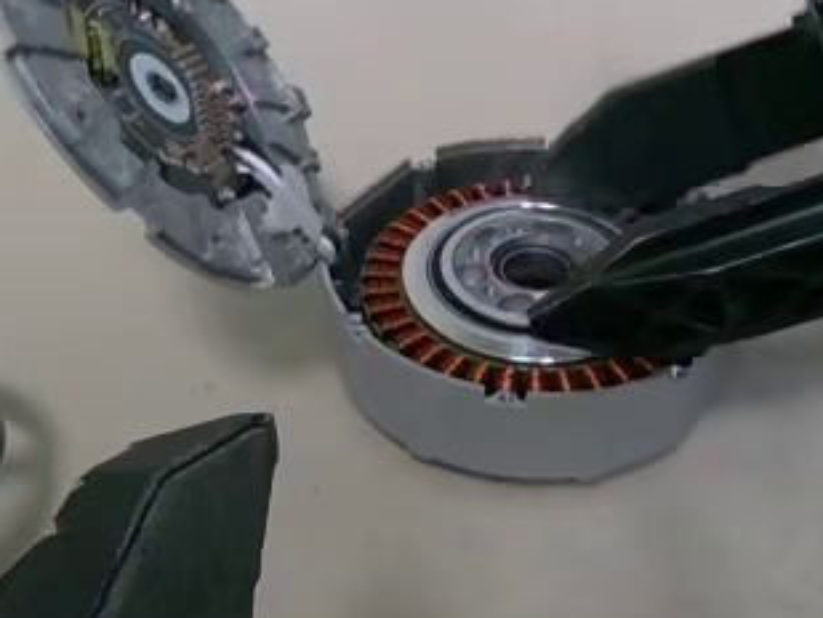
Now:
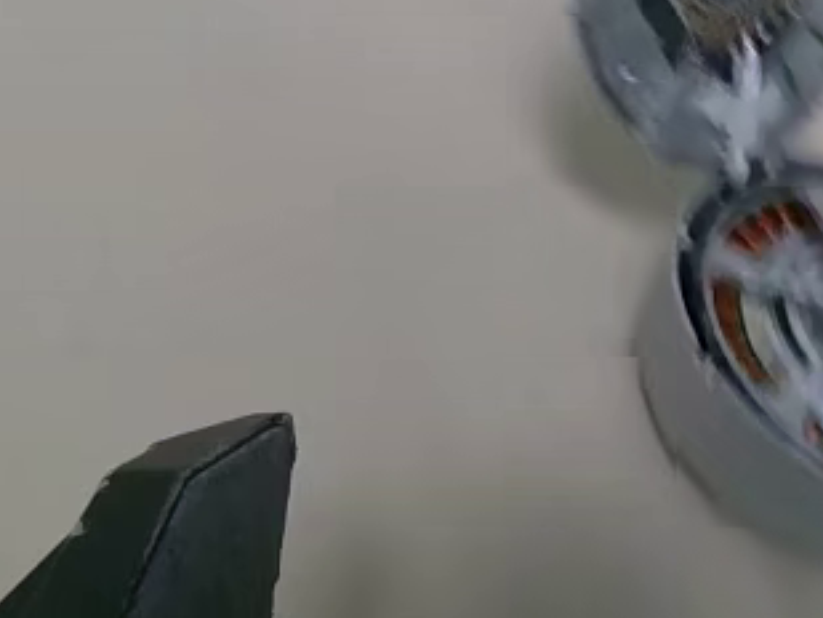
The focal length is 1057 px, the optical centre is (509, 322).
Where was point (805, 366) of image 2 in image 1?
[518, 330]
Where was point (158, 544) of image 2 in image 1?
on the gripper
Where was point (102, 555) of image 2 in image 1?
on the gripper
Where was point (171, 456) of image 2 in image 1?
on the gripper
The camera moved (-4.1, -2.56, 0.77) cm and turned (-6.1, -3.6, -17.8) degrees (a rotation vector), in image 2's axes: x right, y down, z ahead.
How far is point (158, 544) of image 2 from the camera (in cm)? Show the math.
Match in image 1: it moves with the camera, so can't triangulate
Depth ≈ 7.2 cm
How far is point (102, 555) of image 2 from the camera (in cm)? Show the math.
Match in image 1: it moves with the camera, so can't triangulate
Depth ≈ 7.1 cm
